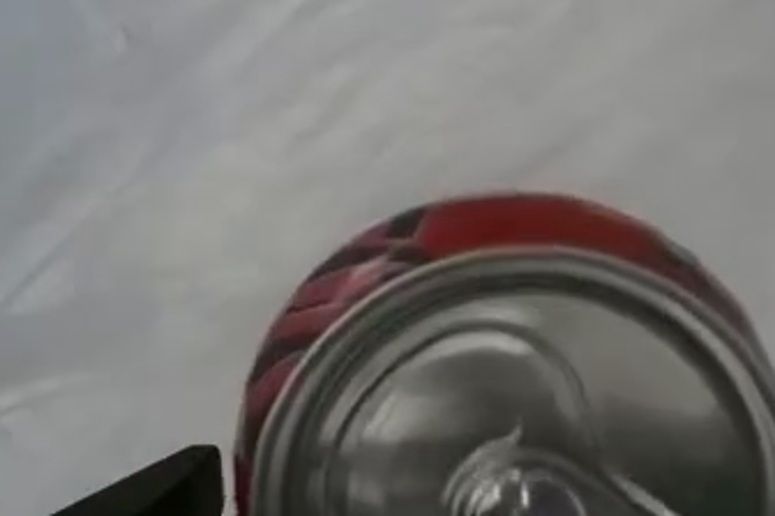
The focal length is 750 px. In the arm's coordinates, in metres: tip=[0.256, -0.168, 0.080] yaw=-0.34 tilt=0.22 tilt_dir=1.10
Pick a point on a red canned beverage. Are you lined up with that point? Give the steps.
Red canned beverage: pixel (520, 489)
Where the gripper would land: (481, 477)
Gap right in the picture: about 0.000 m
Gap up in the picture: about 0.008 m
Picture right, in the arm's axes = (cos(yaw), sin(yaw)) = (cos(-0.34), sin(-0.34)) = (0.943, -0.333)
Picture up, in the arm's axes = (-sin(yaw), cos(yaw)) = (0.333, 0.943)
Move = gap right * picture right + gap up * picture up = 0.000 * (0.943, -0.333) + 0.008 * (0.333, 0.943) = (0.003, 0.008) m
Goal = tip + move = (0.256, -0.168) + (0.003, 0.008) = (0.259, -0.160) m
Distance to move = sqrt(0.003^2 + 0.008^2) = 0.009 m
Lined up (within 0.02 m)? 0.009 < 0.02, so yes
